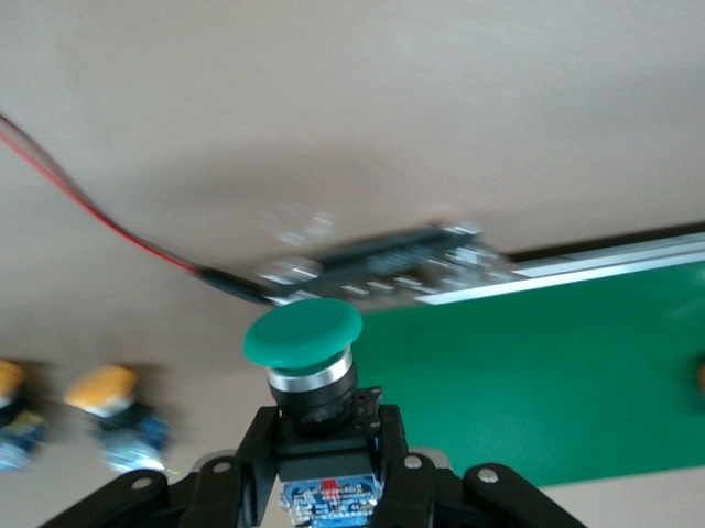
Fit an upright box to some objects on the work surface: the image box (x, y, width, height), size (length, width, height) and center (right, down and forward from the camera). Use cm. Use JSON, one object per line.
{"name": "yellow push button", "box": [64, 365, 74, 46], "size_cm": [6.8, 2.1, 3.1], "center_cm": [-19.5, 9.5, 31.0]}

